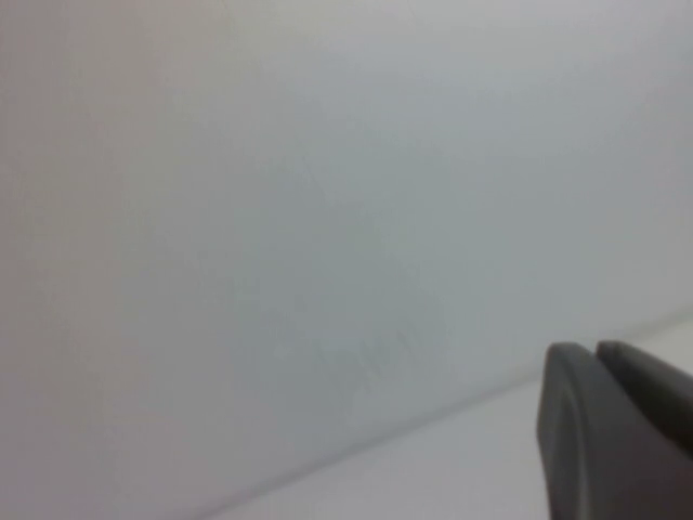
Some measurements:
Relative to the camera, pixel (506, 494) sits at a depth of 57.0 cm.
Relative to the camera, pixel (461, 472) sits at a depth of 64.3 cm.
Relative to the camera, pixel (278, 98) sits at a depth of 61.8 cm.
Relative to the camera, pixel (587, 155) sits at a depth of 67.1 cm.
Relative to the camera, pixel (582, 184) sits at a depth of 68.0 cm.
